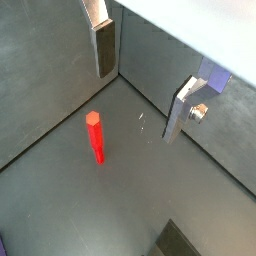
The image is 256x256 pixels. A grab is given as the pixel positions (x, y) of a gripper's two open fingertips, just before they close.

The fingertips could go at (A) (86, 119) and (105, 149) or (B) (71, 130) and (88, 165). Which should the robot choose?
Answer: A

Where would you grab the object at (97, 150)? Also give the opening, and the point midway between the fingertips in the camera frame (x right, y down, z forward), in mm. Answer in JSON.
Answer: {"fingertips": [[82, 137], [108, 129]], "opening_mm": 44, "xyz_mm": [-50, 6, 266]}

